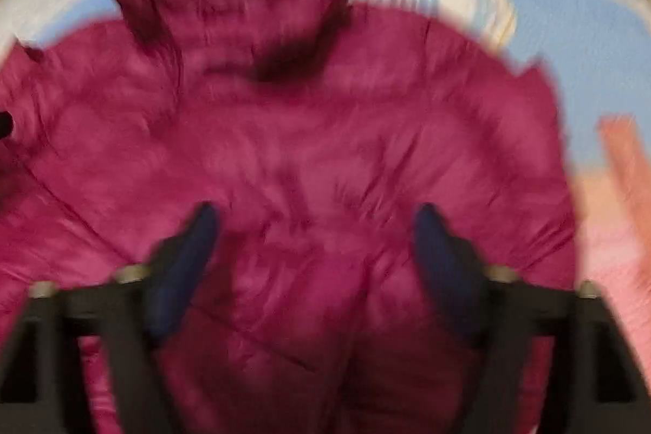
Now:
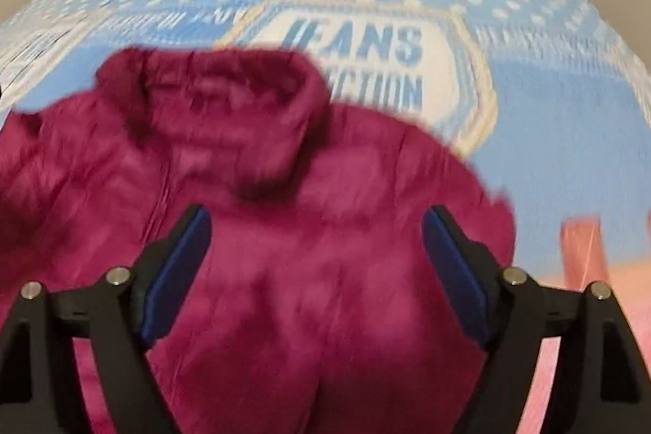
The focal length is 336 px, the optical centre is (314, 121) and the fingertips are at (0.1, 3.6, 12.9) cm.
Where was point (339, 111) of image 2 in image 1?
[359, 9]
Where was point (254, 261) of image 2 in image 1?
[276, 139]
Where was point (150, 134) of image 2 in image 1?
[161, 39]
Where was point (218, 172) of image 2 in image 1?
[233, 63]
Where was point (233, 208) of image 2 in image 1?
[251, 92]
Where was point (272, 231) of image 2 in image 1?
[296, 107]
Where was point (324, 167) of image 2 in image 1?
[348, 49]
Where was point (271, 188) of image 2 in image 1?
[292, 67]
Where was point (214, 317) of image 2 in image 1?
[234, 209]
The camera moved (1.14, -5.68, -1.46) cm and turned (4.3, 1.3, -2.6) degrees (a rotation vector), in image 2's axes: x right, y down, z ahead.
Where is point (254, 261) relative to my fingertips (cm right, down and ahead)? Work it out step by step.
Same point in image 1: (276, 139)
Lens distortion: too large to triangulate
Depth by eye ≈ 16.8 cm
Right of the camera ≈ -3.3 cm
Down from the camera ≈ 7.5 cm
Offset = (right, down, depth) - fingertips = (-3.3, 7.5, 16.8) - (0.1, 3.6, 12.9) = (-3.4, 3.9, 3.9) cm
Would closing now pinch that exact spot? no
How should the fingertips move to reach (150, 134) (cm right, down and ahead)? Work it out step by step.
Same point in image 1: (161, 39)
Lens distortion: too large to triangulate
Depth by eye ≈ 23.4 cm
Right of the camera ≈ -12.5 cm
Down from the camera ≈ 1.0 cm
Offset = (right, down, depth) - fingertips = (-12.5, 1.0, 23.4) - (0.1, 3.6, 12.9) = (-12.6, -2.6, 10.5) cm
Would closing now pinch that exact spot? no
